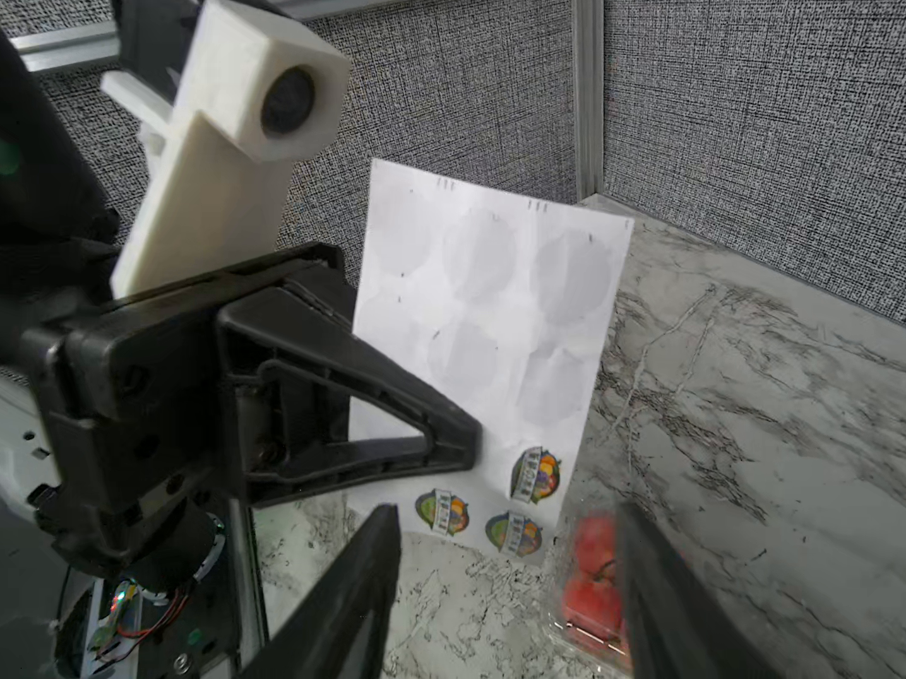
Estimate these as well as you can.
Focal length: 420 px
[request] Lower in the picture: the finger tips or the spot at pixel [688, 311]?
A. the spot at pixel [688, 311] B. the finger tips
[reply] B
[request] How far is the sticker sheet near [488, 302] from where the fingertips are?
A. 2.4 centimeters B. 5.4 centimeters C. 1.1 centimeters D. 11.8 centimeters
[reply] B
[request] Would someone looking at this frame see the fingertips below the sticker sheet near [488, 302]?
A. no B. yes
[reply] B
